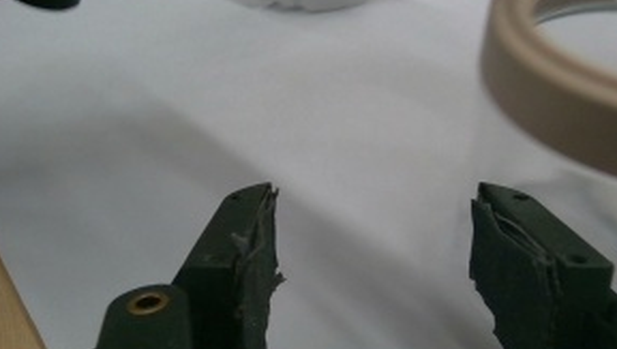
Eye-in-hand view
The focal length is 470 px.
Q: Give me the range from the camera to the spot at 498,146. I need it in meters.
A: Around 0.210 meters.
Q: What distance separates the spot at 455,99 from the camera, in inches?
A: Around 9.4 inches.
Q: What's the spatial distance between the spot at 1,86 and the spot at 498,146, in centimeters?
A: Around 29.2 centimeters.
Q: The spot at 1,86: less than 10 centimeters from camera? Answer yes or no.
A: No.
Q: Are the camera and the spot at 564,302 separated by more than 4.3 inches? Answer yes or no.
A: No.
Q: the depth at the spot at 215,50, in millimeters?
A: Around 300 millimeters.
